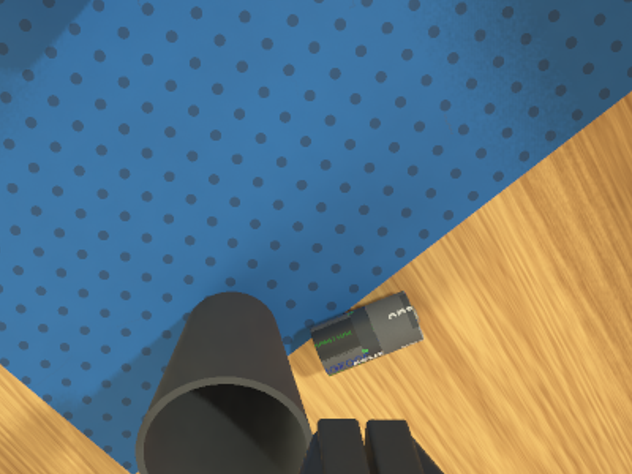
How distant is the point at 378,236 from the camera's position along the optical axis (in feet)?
1.11

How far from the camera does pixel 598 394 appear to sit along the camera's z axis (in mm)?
382

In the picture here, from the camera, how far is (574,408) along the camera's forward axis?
1.260 feet

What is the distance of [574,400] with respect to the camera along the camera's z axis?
382mm

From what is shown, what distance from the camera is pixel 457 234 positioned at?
1.127 ft

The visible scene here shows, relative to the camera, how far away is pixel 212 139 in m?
0.32

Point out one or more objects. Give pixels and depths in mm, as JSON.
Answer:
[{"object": "battery", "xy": [367, 334], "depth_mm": 328}, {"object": "cup", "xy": [225, 427], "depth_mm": 314}]
